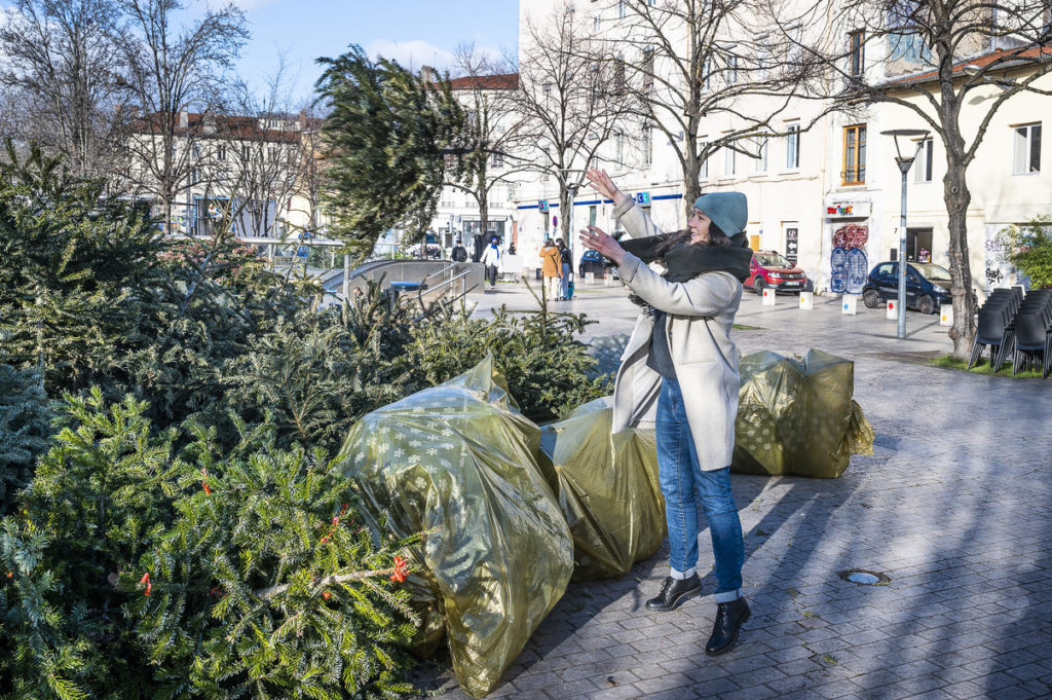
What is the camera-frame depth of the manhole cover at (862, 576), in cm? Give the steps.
Opposite edges: (840, 577), (889, 577)
Physical span across the line of sight: about 26.4 cm
Apparent span = 889 - 840 = 49 px
Focal length: about 930 px
Depth = focal length * physical span / apparent span = 930 * 26.4 / 49 = 501.1 cm
